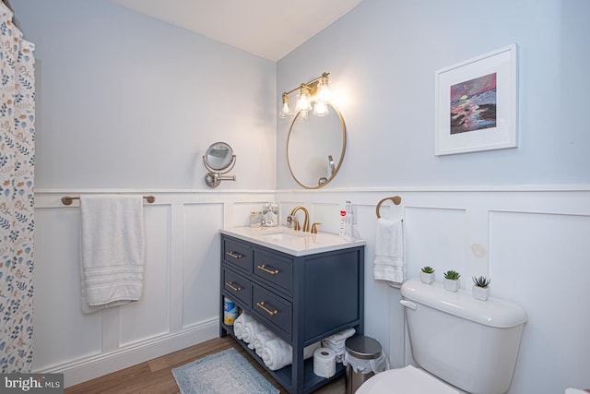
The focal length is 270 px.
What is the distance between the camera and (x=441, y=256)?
1337mm

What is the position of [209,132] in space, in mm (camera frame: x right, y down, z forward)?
(-673, -509, 2127)

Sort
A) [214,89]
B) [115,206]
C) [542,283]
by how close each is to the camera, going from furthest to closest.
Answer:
[214,89] > [115,206] > [542,283]

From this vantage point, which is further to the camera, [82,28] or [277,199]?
[277,199]

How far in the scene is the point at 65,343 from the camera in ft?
5.24

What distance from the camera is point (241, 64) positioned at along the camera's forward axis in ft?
7.48

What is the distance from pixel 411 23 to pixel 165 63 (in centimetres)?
163

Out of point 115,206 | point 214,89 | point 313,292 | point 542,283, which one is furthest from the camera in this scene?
point 214,89

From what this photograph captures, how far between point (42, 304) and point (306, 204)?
5.68 feet

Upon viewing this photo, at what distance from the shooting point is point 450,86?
1.30m

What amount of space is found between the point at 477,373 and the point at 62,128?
239 cm

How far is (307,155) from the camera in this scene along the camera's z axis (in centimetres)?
212

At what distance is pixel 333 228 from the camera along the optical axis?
1.92 metres

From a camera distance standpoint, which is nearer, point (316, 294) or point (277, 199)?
point (316, 294)

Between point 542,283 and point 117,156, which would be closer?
point 542,283

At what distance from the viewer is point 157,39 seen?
1.90 m

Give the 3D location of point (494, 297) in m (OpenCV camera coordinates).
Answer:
(0.86, 0.43, 1.16)

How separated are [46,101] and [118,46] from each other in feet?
1.83

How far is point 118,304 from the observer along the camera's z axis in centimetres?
172

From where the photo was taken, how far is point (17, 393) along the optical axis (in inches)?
46.8

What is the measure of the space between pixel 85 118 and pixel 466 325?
7.43ft

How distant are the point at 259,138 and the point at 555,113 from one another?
1.91 meters

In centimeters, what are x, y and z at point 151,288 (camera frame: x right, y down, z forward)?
(-100, 64, 188)
